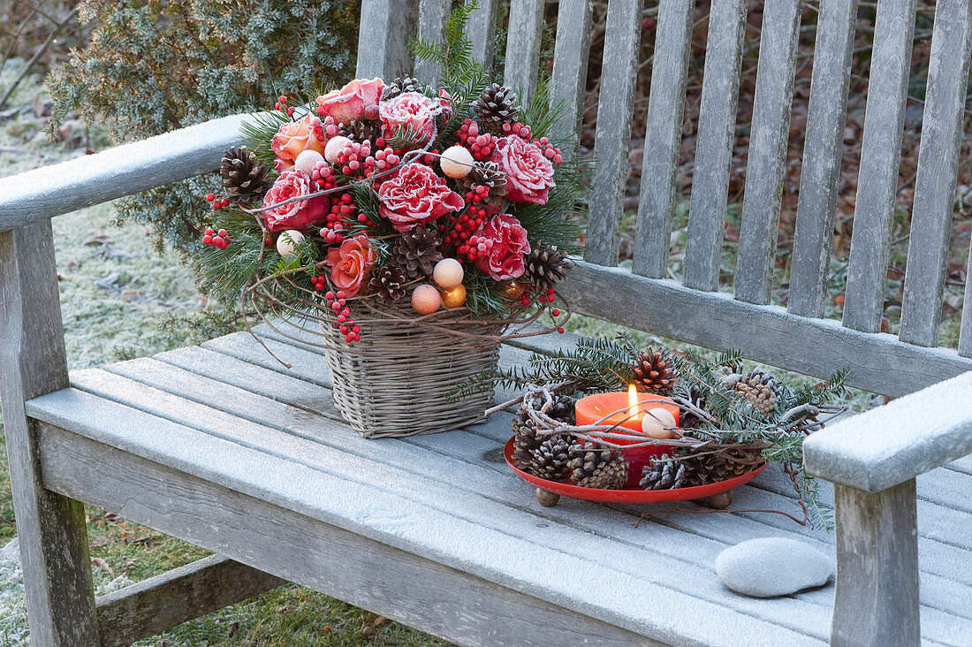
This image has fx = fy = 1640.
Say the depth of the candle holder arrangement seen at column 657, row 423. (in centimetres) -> about 161.5 cm
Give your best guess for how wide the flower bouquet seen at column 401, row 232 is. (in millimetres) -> about 371 mm
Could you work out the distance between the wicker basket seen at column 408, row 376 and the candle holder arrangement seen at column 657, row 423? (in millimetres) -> about 303 mm
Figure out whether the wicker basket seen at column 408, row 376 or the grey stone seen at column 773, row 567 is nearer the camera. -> the grey stone
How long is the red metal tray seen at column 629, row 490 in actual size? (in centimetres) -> about 24.6 cm
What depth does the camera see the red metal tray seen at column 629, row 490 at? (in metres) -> about 1.608 m
